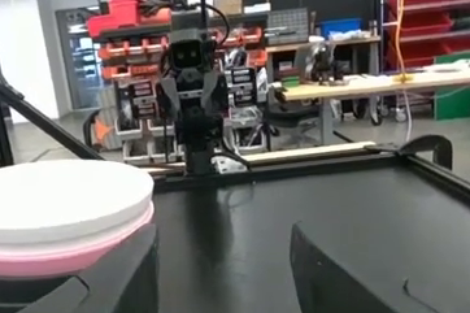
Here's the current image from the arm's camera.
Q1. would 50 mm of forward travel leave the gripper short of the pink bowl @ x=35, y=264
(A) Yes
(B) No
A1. A

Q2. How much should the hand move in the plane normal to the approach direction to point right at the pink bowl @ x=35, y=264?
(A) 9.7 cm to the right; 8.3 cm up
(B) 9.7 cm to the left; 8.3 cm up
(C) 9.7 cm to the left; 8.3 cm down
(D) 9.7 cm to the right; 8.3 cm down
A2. C

